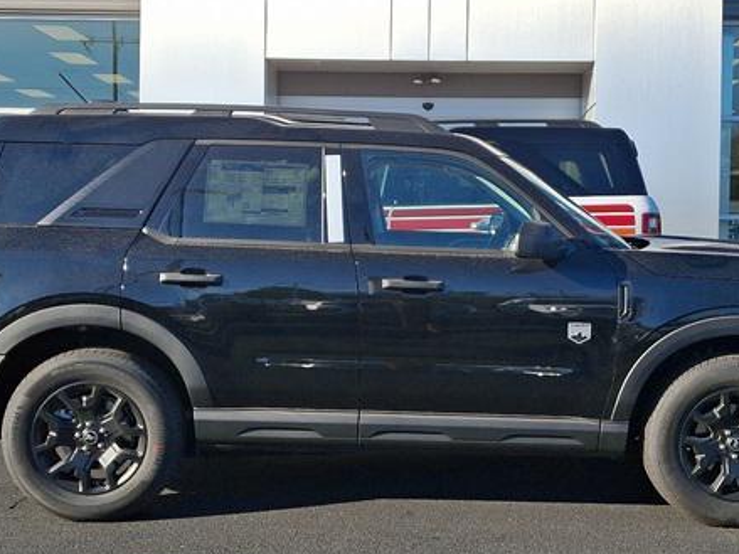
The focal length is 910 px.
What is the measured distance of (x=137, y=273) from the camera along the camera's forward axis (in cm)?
446

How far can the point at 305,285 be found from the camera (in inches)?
174

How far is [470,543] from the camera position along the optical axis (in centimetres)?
429

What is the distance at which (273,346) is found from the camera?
175 inches

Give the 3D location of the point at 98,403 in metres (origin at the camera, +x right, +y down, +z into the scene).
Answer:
(-1.35, 0.63, 4.56)

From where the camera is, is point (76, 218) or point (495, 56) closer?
point (76, 218)

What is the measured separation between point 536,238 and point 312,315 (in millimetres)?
1137

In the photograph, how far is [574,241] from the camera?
445 centimetres

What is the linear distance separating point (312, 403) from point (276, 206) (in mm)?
1000

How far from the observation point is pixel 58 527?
4512 millimetres

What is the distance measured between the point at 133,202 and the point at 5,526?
173cm

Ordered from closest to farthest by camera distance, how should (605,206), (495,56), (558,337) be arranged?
(558,337)
(605,206)
(495,56)

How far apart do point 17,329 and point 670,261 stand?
127 inches

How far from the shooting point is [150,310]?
446cm

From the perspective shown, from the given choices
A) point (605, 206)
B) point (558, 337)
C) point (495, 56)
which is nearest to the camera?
point (558, 337)

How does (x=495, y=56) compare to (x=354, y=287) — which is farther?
(x=495, y=56)

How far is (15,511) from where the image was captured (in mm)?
4783

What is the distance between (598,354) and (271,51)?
7.86m

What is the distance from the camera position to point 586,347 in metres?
4.36

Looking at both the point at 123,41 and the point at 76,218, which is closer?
the point at 76,218

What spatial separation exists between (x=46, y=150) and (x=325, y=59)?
22.9 ft

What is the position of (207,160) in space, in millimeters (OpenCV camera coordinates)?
(-817, -588, 4615)

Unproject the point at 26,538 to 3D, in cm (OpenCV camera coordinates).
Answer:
(-164, 125, 439)
